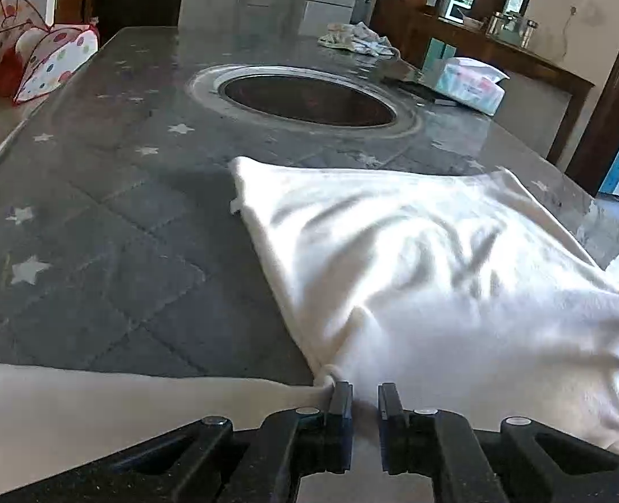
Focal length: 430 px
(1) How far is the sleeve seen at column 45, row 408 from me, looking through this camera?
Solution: Somewhere near 13.4 centimeters.
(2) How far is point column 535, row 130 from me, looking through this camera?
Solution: Somewhere near 223.7 centimeters.
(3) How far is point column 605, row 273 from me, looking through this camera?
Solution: Somewhere near 31.6 centimeters.
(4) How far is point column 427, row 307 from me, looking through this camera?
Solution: Somewhere near 22.5 centimeters.
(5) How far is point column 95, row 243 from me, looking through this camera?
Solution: Somewhere near 22.9 centimeters.
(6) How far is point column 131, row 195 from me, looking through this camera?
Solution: Somewhere near 27.6 centimeters.
